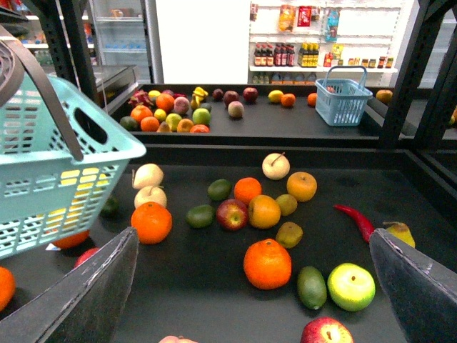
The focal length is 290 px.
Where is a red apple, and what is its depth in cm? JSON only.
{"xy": [232, 216], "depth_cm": 68.8}
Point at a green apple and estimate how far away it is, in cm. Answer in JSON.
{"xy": [351, 286], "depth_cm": 51.7}
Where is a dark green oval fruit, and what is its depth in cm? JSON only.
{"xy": [201, 216], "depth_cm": 70.9}
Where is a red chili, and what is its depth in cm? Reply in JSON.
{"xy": [365, 226], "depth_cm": 68.9}
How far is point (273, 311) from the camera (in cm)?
52.8
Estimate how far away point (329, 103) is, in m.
1.28
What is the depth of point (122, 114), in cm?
136.4
